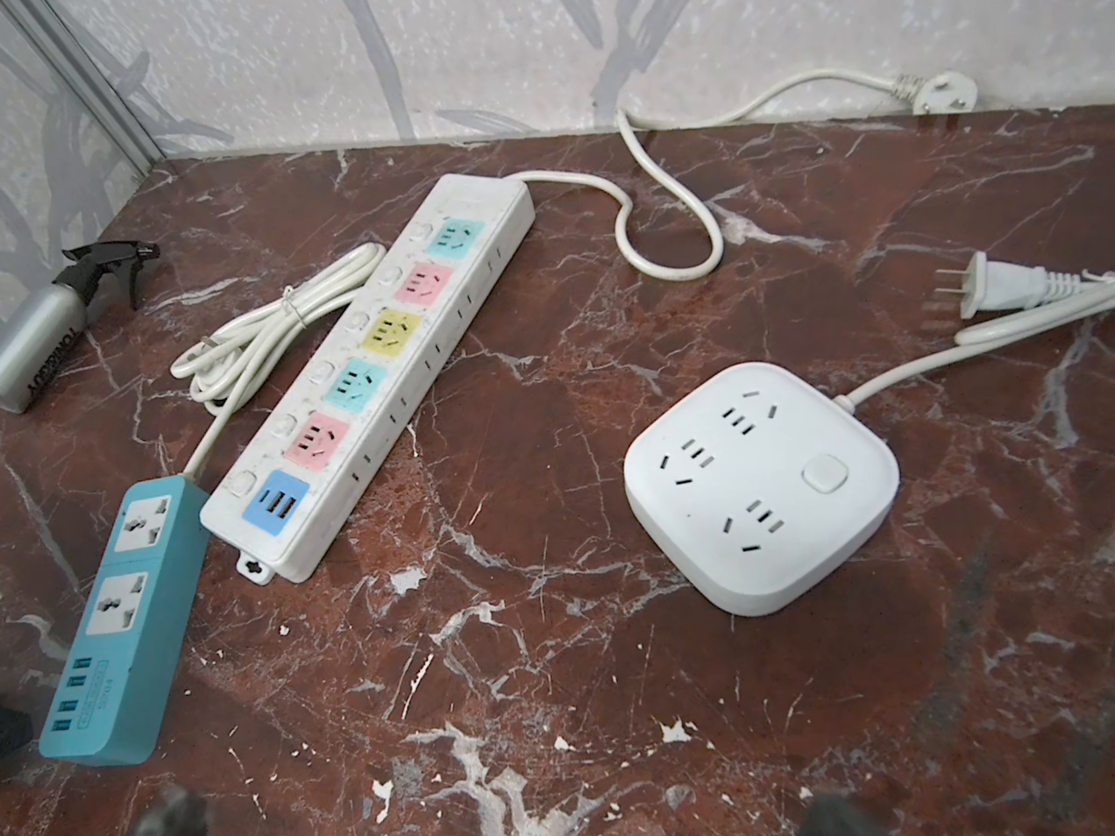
Q: Is the white square socket hub located at (761, 485)'s width under 21 cm?
A. No
B. Yes
A: B
Q: What's the depth of the spray bottle in this frame?
A. 8.6 cm
B. 28.7 cm
C. 52.4 cm
D. 15.8 cm
A: C
